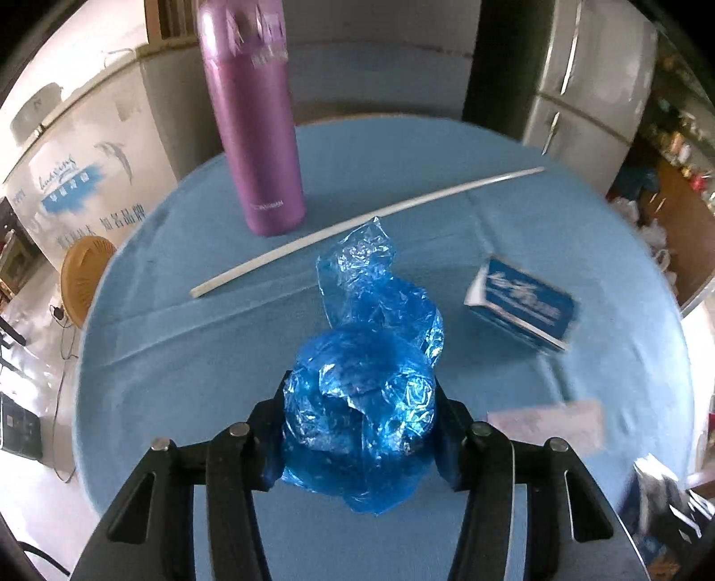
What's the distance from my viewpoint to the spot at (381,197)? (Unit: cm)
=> It's roughly 29.2 centimetres from the lens.
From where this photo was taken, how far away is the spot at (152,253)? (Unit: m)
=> Close to 0.243 metres.
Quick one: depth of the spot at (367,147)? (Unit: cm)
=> Approximately 37.0 centimetres.
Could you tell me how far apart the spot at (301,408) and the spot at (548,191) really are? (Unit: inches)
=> Best guess: 19.0 inches.
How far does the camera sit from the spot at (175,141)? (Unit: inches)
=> About 23.1 inches from the camera.
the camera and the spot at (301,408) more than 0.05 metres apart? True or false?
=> true
